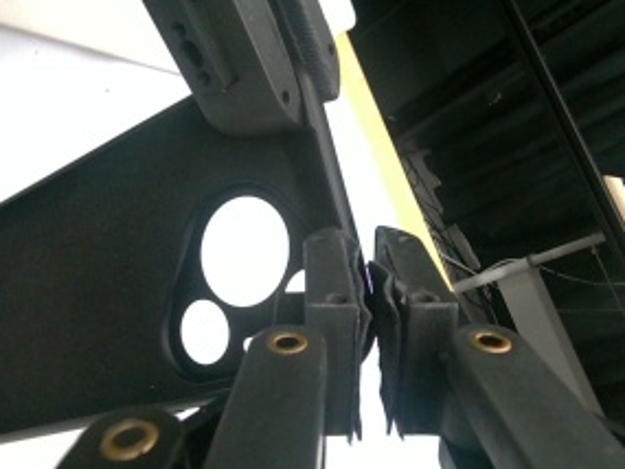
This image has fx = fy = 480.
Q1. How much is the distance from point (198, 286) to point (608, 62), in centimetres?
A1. around 206.6 cm

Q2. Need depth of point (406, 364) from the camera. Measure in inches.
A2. around 2.9 in

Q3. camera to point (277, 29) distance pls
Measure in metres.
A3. around 0.111 m

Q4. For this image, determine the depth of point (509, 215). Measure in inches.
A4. around 79.4 in

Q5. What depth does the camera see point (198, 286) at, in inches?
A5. around 4.4 in

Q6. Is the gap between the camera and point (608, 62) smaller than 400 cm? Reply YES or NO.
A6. YES

